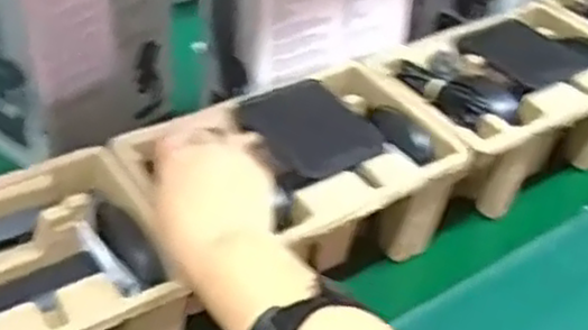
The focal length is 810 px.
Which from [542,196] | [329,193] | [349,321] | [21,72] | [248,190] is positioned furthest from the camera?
[542,196]

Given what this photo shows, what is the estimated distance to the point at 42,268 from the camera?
1.701 feet

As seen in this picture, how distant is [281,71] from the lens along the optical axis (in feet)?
2.126

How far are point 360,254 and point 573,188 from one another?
0.926ft

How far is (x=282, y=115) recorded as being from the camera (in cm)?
60.5

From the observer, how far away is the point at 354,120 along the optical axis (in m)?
0.601

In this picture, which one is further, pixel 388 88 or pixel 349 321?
pixel 388 88

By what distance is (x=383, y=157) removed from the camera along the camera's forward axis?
0.581 m

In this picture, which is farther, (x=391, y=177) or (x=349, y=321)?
(x=391, y=177)

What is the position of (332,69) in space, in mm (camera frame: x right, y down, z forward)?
(32, -79, 666)

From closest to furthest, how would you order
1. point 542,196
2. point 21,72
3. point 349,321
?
point 349,321 < point 21,72 < point 542,196

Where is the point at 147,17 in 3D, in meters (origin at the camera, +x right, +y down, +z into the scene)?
(-0.126, -0.128, 0.700)

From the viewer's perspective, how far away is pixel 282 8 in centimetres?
60.6

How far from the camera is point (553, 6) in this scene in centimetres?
76.5

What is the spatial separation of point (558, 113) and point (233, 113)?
259mm

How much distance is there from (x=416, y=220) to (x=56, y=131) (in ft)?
0.990

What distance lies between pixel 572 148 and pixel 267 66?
29.7 centimetres

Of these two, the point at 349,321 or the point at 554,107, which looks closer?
the point at 349,321

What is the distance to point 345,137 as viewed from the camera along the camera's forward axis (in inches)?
23.37

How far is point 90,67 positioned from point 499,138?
333mm

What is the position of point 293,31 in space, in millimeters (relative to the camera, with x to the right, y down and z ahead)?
(0, -104, 630)

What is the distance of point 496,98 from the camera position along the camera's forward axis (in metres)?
0.674
